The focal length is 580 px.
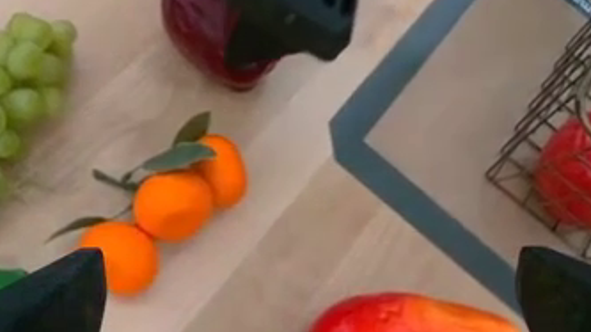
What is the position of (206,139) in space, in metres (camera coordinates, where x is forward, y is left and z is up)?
(0.333, 0.052, 0.015)

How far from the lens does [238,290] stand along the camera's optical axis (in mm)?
344

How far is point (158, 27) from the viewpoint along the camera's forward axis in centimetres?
38.9

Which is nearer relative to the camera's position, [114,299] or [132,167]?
[114,299]

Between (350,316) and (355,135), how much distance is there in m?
0.14

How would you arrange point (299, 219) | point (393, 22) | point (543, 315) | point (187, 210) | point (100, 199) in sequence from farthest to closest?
1. point (393, 22)
2. point (299, 219)
3. point (100, 199)
4. point (187, 210)
5. point (543, 315)

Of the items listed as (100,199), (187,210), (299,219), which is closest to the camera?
(187,210)

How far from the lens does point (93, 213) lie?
1.093ft

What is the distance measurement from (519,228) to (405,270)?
97 millimetres

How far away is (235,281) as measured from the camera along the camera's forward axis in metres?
0.35

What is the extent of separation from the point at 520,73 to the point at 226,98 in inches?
9.55

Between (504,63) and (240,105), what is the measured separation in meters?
0.22

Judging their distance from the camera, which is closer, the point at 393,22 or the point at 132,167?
the point at 132,167

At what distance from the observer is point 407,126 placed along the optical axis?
1.381 ft

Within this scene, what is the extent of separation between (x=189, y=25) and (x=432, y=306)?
0.21m

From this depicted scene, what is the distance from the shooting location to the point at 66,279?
0.286 ft

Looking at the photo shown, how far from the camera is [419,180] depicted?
0.41 metres

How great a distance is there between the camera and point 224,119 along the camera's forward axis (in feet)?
1.25

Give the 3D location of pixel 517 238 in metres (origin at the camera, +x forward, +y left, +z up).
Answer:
(0.415, -0.156, -0.051)

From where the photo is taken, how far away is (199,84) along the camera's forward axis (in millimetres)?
384

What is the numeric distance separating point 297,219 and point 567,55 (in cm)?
28.2

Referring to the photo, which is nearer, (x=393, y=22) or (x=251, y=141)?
(x=251, y=141)

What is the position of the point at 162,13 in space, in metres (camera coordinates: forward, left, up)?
(0.359, 0.084, 0.096)
